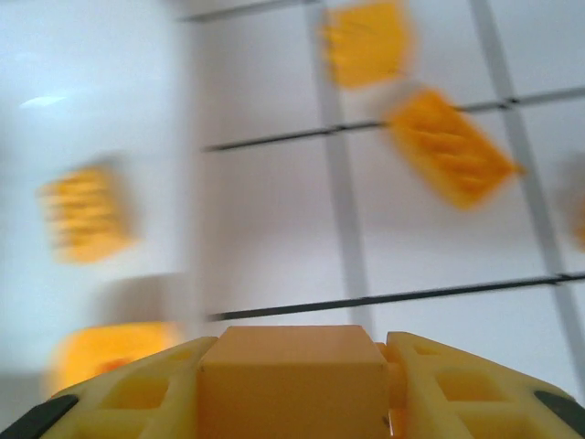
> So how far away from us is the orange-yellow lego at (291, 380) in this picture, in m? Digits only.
0.071
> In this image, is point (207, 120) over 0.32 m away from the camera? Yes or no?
No.
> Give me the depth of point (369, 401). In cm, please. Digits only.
7.0
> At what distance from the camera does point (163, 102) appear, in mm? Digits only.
227
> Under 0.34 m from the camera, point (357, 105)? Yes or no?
Yes.
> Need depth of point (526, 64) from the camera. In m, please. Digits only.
0.207
